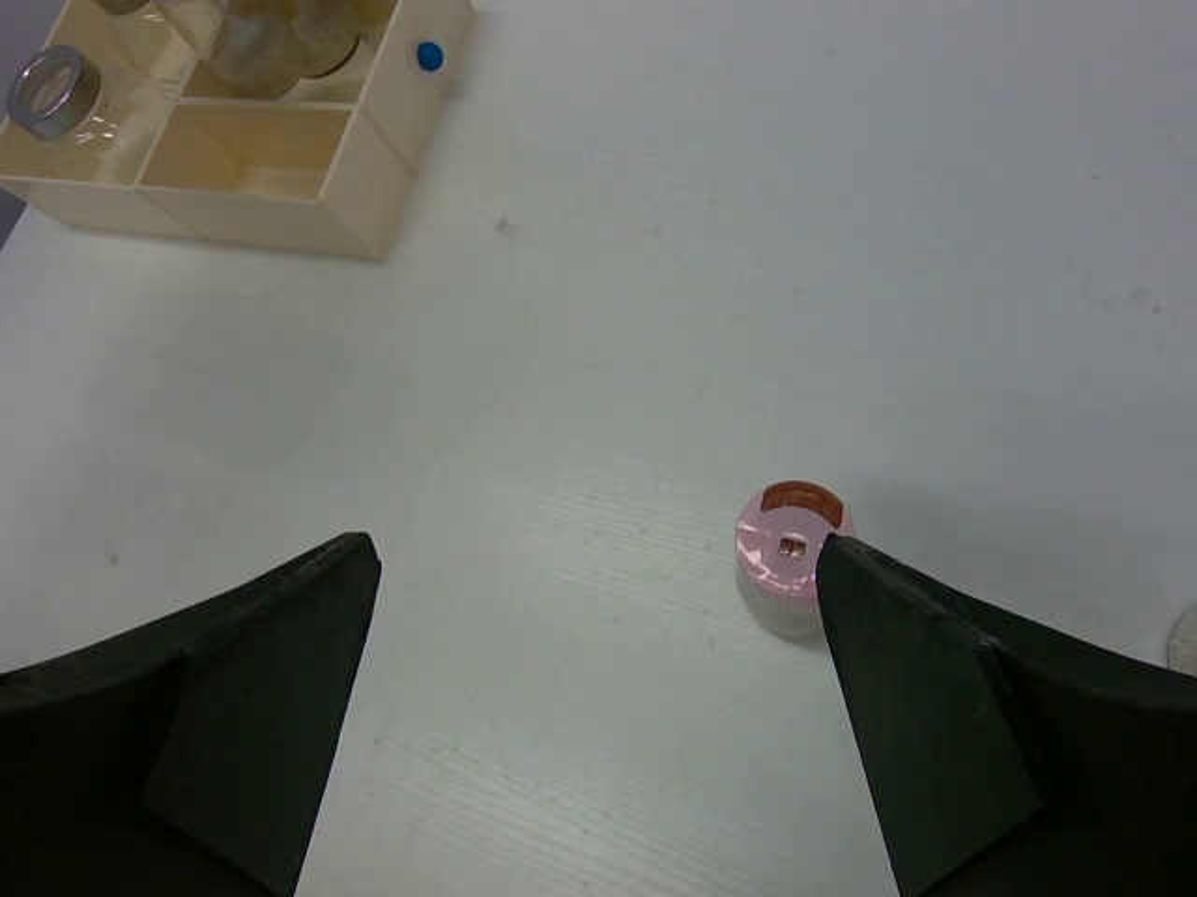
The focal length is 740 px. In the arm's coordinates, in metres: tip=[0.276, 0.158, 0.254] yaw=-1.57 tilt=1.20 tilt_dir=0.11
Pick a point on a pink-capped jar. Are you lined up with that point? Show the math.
Pink-capped jar: at (792, 542)
Spot straight below the gripper: (729, 639)
Offset right in the picture ≈ 0.037 m
Offset up in the picture ≈ 0.028 m
Picture right, in the arm's axes = (cos(yaw), sin(yaw)) = (cos(-1.57), sin(-1.57)) = (0.001, -1.000)
Picture up, in the arm's axes = (-sin(yaw), cos(yaw)) = (1.000, 0.001)
Move = offset right × picture right + offset up × picture up = 0.037 × (0.001, -1.000) + 0.028 × (1.000, 0.001) = (0.028, -0.037) m
Target = tip + move = (0.276, 0.158) + (0.028, -0.037) = (0.304, 0.121) m
Length of the move = √(0.028² + (-0.037)²) = 0.046 m
Lined up (within 0.02 m)? 0.046 ≥ 0.02, so no
